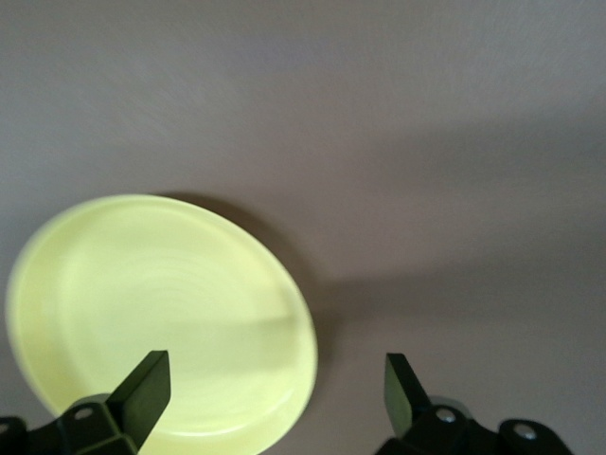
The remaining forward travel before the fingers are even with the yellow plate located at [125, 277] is 6.2 cm.
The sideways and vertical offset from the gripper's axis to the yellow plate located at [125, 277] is 9.8 cm left and 2.4 cm up.
